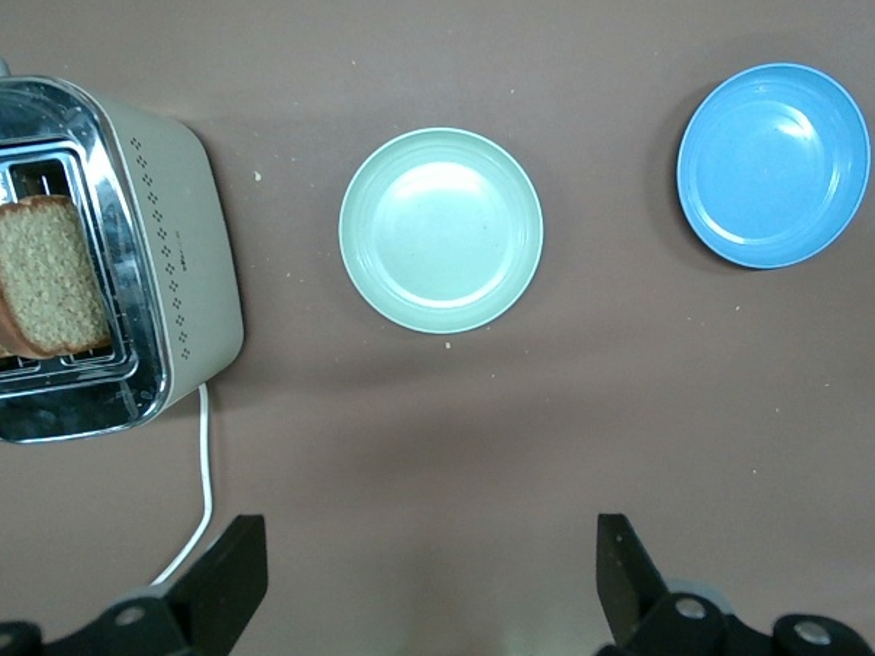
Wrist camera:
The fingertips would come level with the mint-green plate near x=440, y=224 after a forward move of 0.414 m.
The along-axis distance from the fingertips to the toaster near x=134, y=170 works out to 0.243 m.
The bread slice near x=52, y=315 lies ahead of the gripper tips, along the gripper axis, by 0.208 m.
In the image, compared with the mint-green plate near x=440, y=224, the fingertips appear lower.
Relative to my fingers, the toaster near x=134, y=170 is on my left.
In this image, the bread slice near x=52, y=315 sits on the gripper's left.
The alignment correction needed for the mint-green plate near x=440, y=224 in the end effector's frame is 0.019 m left and 0.117 m up.
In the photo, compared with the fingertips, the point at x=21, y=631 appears lower.
